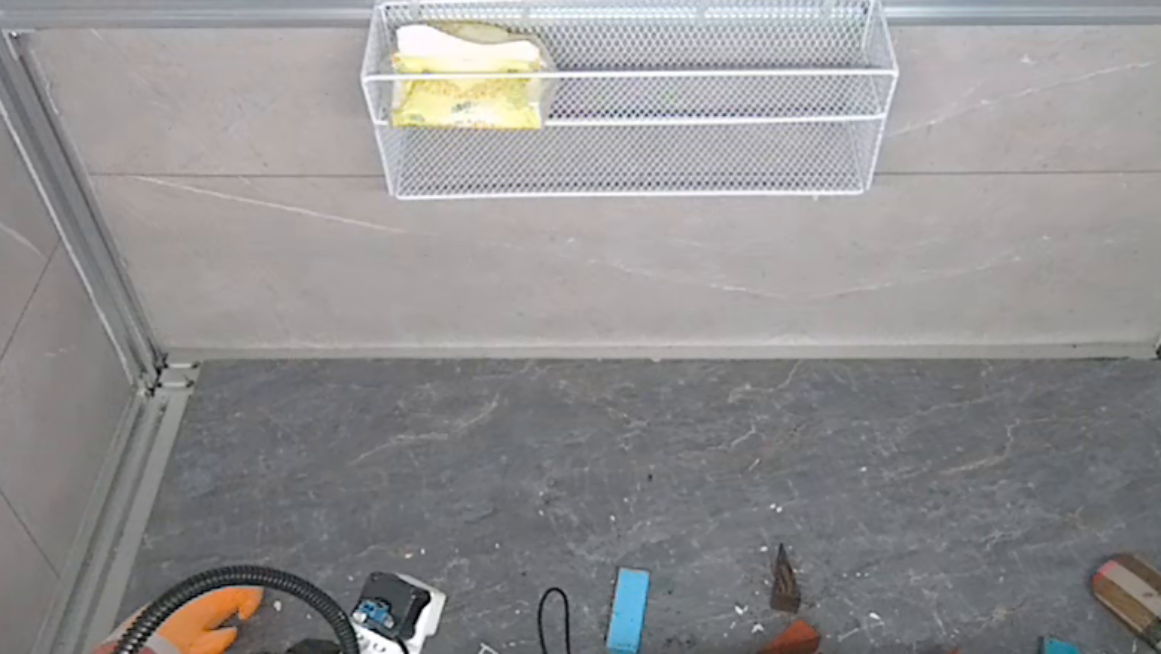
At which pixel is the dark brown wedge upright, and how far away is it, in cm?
(786, 595), 100.4 cm
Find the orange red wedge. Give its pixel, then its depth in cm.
(801, 639), 97.1 cm
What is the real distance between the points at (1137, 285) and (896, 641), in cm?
52.8
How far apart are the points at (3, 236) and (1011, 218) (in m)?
0.99
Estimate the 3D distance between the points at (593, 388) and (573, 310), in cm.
9.1
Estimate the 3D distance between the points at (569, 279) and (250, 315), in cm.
36.6
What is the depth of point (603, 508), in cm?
109.8
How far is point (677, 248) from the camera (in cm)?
115.6
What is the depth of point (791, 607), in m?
1.01
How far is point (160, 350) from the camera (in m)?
1.26
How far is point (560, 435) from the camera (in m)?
1.16
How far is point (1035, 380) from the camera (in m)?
1.22
